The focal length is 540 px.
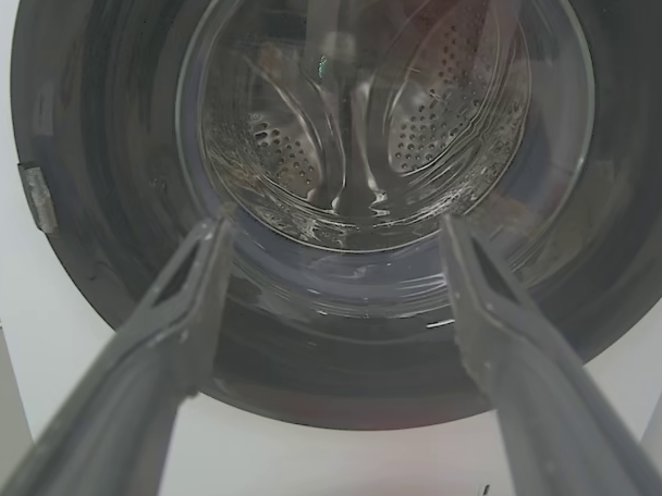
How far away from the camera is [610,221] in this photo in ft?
1.30

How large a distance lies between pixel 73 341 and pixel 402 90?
340 mm

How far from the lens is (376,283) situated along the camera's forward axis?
48.4 cm

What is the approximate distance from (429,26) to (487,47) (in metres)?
0.05

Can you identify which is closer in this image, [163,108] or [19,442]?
[163,108]

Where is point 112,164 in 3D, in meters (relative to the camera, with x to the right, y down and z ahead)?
(-0.149, -0.057, 0.364)

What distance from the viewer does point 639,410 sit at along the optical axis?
21.81 inches

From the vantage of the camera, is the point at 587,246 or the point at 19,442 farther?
the point at 19,442

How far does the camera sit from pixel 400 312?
18.45 inches

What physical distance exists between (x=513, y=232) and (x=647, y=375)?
0.23m

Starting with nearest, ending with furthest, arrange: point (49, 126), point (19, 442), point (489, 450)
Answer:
point (49, 126), point (489, 450), point (19, 442)

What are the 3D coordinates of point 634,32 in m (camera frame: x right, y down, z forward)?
(0.196, -0.140, 0.328)

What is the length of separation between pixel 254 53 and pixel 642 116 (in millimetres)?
278

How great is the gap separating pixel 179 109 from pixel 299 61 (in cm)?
9.5

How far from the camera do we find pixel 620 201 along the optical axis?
390mm

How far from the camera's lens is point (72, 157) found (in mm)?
349

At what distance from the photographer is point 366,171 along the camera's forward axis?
45.0cm

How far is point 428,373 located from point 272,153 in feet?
0.73

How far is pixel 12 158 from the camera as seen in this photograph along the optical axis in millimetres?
371

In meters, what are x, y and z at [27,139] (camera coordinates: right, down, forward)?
(-0.193, -0.069, 0.338)

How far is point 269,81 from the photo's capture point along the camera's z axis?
39.7cm

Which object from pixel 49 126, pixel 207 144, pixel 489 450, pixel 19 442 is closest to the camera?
pixel 49 126
